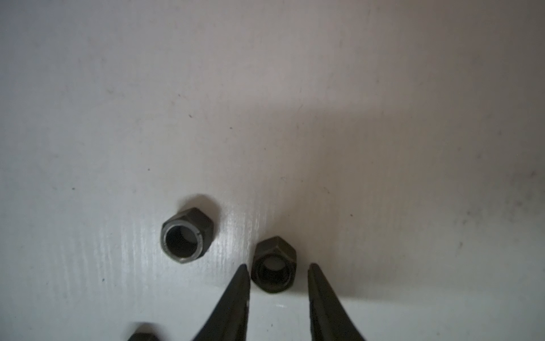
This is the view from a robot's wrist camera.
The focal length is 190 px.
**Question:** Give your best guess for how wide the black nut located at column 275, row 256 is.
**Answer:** 2.1 cm

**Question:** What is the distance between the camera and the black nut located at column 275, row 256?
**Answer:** 9.0 cm

